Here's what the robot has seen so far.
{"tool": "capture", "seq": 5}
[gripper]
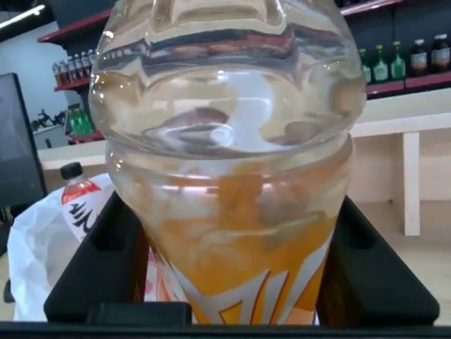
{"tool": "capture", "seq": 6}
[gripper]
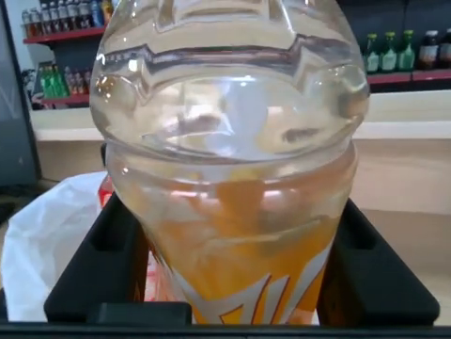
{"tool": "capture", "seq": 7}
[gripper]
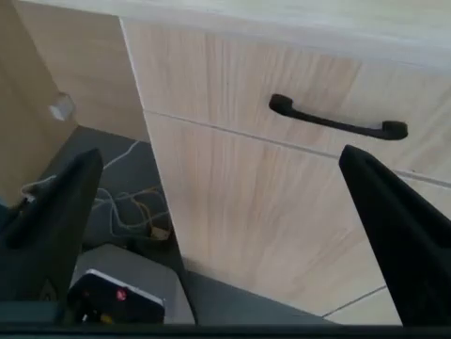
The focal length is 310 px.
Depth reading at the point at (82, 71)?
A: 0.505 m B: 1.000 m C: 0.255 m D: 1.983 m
B
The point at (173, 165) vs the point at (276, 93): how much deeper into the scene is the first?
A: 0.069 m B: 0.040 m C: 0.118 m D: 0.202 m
D
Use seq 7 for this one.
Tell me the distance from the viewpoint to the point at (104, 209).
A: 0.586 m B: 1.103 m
B
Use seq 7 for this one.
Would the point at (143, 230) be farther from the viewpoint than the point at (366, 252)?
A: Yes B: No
A
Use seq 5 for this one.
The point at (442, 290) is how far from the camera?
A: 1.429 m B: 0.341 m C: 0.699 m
B
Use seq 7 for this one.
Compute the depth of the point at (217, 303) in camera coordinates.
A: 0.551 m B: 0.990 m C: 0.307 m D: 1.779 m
B
